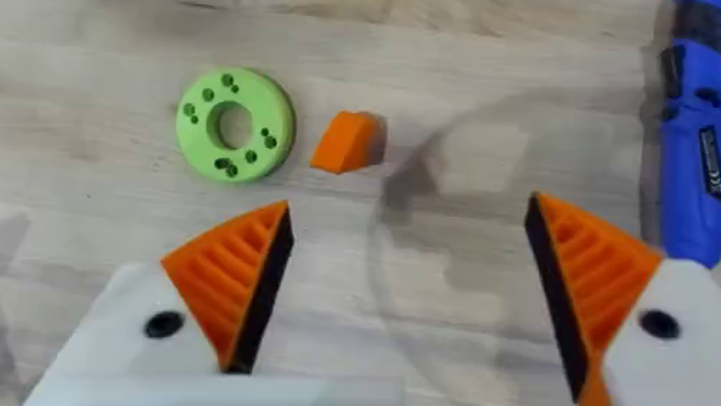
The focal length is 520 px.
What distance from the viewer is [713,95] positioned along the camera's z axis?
1.069 feet

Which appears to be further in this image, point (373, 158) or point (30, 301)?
point (30, 301)

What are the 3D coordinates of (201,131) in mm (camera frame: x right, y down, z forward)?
(-122, -56, 412)

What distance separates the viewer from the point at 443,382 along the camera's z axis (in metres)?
0.415

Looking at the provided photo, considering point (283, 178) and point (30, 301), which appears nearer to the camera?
point (283, 178)

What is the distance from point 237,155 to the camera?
0.408 m

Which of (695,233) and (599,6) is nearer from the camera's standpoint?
(695,233)

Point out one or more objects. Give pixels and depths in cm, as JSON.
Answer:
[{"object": "blue screwdriver", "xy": [705, 109], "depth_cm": 32.6}]

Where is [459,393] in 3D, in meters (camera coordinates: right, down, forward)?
(0.078, 0.150, 0.414)

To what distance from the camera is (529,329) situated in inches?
15.69

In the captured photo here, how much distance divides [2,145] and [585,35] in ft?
1.595

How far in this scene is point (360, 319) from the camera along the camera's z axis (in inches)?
16.66

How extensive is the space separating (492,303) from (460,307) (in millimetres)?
25

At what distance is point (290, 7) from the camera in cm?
41.0

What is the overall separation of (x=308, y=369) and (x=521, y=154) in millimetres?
242

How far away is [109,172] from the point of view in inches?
17.79

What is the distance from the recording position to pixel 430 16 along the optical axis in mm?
391

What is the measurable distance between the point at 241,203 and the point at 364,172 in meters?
0.104
